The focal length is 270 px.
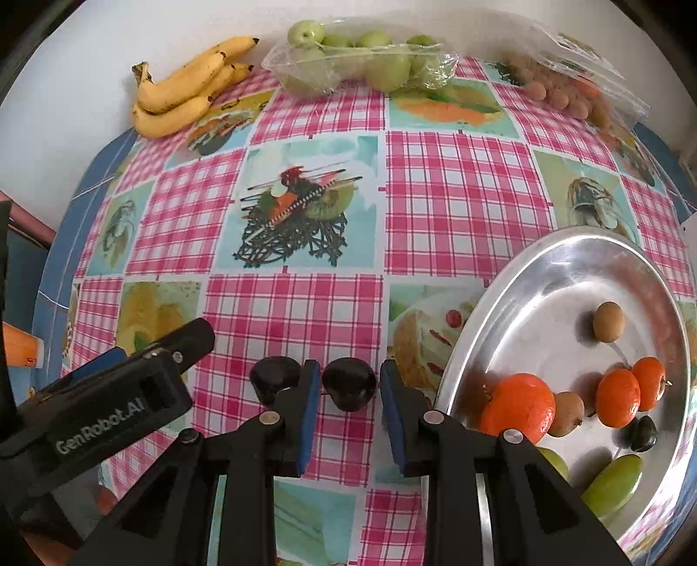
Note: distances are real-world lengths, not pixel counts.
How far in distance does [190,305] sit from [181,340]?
0.276ft

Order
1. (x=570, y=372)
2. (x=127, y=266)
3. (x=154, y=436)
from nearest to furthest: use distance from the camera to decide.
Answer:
(x=570, y=372) → (x=154, y=436) → (x=127, y=266)

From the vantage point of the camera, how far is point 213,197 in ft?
0.656

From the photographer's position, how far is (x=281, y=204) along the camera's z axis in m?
0.184

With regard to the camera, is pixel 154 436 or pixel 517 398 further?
pixel 154 436

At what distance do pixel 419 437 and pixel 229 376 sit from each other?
129mm

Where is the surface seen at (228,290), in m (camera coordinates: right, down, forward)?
(-0.083, -0.006, 0.173)

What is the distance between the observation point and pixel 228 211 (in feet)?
0.630

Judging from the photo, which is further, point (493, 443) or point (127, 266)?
point (127, 266)

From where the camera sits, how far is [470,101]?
0.614 feet

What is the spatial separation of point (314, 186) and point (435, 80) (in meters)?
0.156

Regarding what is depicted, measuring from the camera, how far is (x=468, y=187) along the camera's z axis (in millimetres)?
162

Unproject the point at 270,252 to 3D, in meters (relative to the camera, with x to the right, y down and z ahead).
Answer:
(-0.052, -0.032, 0.174)

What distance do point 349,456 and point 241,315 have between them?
110mm

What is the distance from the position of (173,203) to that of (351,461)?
26.7 centimetres

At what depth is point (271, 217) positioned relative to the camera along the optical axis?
0.599ft

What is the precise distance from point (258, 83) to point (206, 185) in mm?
193

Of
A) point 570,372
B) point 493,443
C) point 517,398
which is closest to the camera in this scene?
point 493,443

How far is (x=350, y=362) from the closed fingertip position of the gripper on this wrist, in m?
0.006

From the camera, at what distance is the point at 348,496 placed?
125 mm

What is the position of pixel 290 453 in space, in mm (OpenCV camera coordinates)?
(-16, 45, 67)

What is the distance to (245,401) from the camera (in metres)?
0.150

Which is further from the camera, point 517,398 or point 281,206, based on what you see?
point 281,206

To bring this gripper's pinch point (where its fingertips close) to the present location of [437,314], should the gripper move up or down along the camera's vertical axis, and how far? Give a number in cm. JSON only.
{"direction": "up", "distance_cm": 2.8}

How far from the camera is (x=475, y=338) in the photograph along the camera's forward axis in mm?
108

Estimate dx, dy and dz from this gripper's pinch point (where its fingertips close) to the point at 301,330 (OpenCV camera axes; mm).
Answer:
(-28, -18, 27)

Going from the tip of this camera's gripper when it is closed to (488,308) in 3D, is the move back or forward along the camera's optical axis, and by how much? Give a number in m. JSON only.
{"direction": "back", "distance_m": 0.020}
